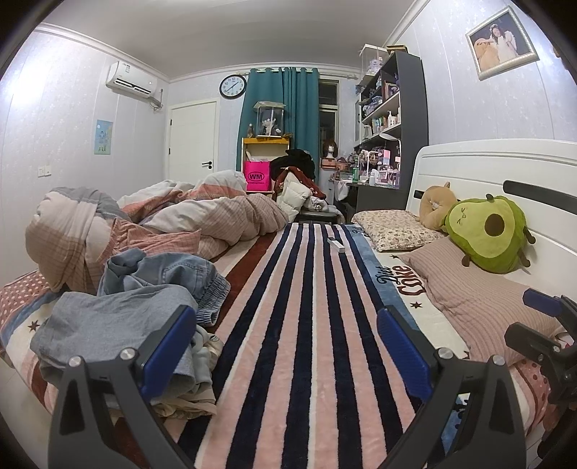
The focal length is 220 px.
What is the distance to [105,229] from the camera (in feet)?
1.437

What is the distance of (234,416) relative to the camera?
24.0cm

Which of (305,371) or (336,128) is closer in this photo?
(305,371)

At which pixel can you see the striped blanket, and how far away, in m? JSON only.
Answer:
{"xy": [307, 325], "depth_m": 0.478}

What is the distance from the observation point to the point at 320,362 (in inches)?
14.33

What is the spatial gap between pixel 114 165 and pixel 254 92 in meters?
2.118

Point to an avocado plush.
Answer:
[487,235]

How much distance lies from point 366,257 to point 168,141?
11.437ft

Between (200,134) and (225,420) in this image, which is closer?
(225,420)

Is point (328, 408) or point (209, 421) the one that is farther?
point (328, 408)

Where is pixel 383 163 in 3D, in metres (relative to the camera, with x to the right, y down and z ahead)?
(0.969, -0.798, 1.977)

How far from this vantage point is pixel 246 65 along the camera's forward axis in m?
2.480

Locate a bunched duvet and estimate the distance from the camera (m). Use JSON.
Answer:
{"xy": [162, 224], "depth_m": 0.659}

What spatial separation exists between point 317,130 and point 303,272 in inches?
101.27

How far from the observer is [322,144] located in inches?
114.45

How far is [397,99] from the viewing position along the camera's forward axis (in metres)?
1.359

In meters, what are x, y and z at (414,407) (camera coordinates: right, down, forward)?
(0.201, 0.261, 0.233)

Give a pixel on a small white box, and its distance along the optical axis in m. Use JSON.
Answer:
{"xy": [335, 245], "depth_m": 0.999}

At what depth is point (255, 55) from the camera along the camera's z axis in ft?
7.325

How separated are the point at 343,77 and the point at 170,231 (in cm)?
327.5

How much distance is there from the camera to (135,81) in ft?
5.649
